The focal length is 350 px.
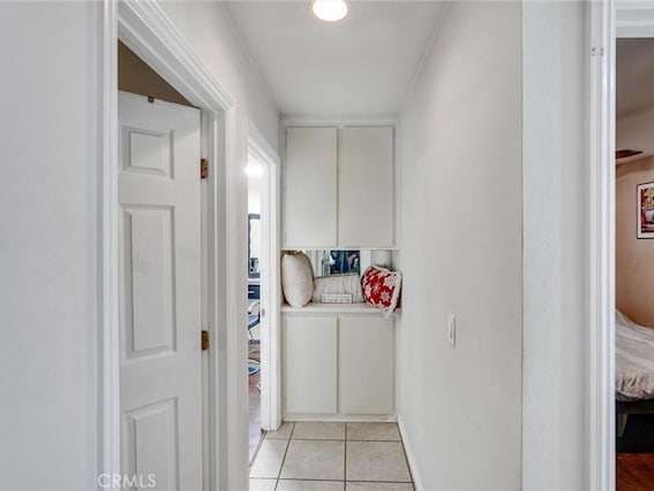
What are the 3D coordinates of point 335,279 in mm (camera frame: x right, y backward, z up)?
(68, -3007, -295)

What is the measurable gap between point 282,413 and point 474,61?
271 cm

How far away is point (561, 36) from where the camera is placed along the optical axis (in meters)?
0.89

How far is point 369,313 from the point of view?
2.78 metres

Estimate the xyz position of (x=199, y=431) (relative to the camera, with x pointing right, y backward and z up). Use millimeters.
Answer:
(-538, -1471, -785)

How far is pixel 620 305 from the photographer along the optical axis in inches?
158

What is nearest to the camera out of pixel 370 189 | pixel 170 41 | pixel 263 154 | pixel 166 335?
pixel 170 41

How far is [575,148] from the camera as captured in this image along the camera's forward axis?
879 mm

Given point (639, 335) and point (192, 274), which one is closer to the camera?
point (192, 274)

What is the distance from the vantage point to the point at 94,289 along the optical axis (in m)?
0.72

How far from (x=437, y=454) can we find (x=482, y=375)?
0.78m

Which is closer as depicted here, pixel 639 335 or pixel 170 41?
pixel 170 41

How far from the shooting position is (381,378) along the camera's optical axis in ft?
9.22

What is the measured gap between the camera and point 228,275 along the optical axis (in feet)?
4.91

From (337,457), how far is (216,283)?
165 cm

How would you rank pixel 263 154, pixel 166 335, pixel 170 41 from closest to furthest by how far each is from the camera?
pixel 170 41 → pixel 166 335 → pixel 263 154

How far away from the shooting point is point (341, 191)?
2.85 m

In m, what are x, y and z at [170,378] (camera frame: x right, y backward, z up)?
(-0.61, -1.36, -0.52)

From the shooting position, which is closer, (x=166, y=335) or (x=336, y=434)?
(x=166, y=335)

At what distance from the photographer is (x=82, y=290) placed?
70cm

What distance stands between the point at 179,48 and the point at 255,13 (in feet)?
1.97

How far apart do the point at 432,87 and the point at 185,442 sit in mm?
1947

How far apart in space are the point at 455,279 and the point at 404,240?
1.22 metres
